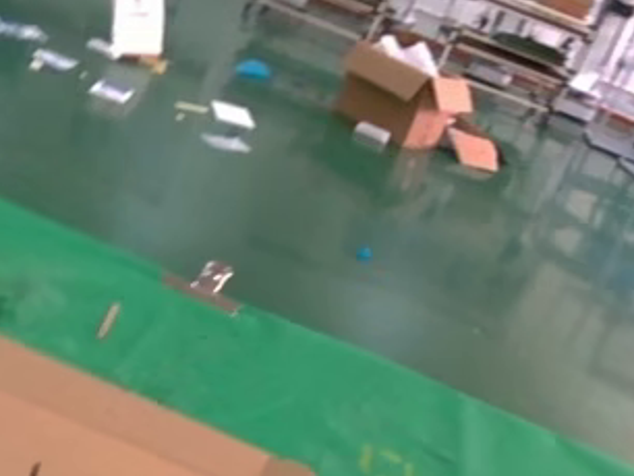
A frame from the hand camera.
measured depth of point (11, 325) ... 58 cm.
line length point (322, 425) to point (519, 75) ... 642 cm.
z offset point (519, 75) from point (322, 425) ... 604 cm.
dist point (519, 431) to point (318, 243) ... 236 cm.
point (239, 303) observed depth ... 73 cm.
